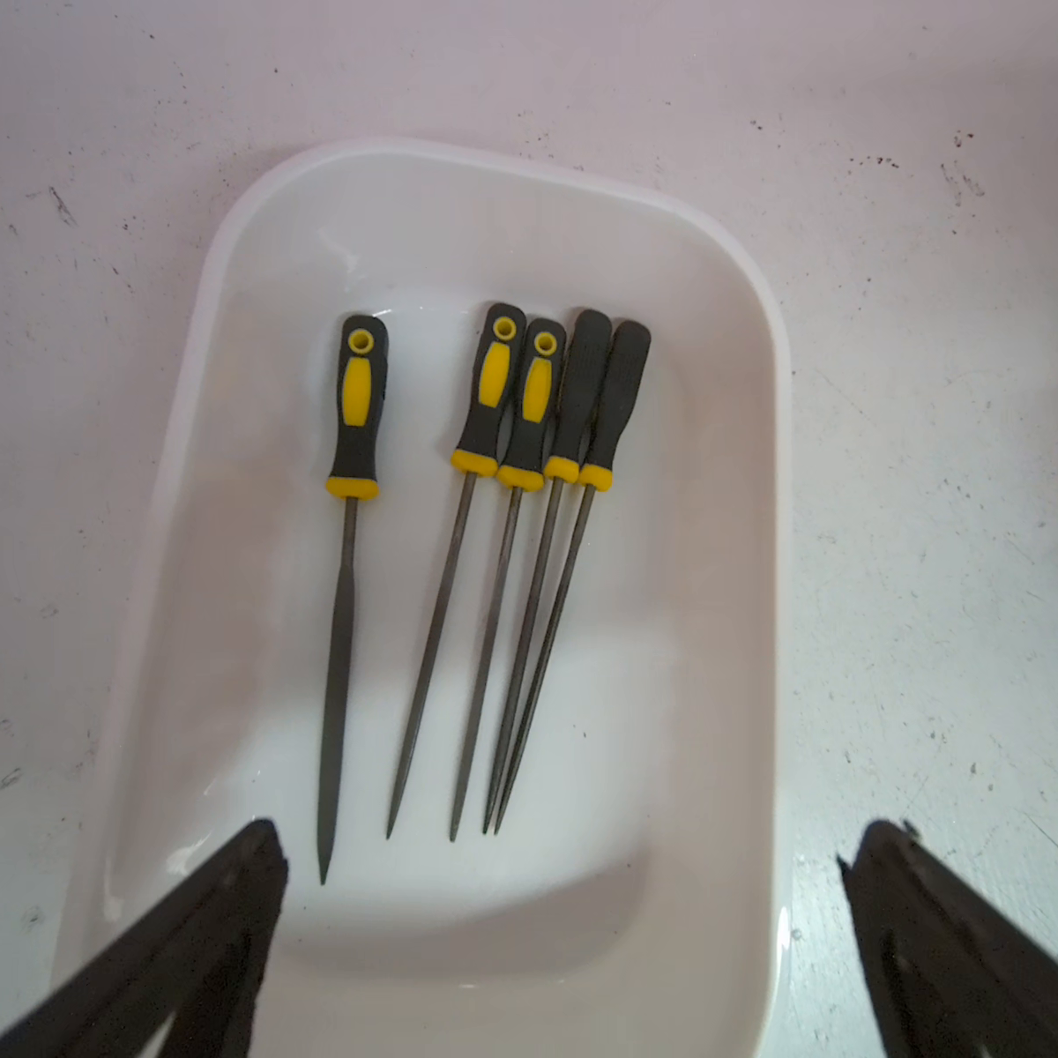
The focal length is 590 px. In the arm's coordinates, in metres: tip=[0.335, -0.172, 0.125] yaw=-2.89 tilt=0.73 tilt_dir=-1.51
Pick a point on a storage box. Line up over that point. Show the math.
Storage box: pixel (771, 548)
Spot straight below the gripper: (511, 761)
Gap right in the picture ≈ 0.071 m
Gap up in the picture ≈ 0.060 m
Picture right, in the arm's axes = (cos(yaw), sin(yaw)) = (cos(-2.89), sin(-2.89)) = (-0.969, -0.249)
Picture up, in the arm's axes = (-sin(yaw), cos(yaw)) = (0.249, -0.969)
Move = gap right × picture right + gap up × picture up = 0.071 × (-0.969, -0.249) + 0.060 × (0.249, -0.969) = (-0.054, -0.076) m
Goal = tip + move = (0.335, -0.172) + (-0.054, -0.076) = (0.281, -0.248) m
Distance to move = √((-0.054)² + (-0.076)²) = 0.093 m
Lined up to begin with (within 0.02 m)? 0.093 ≥ 0.02, so no
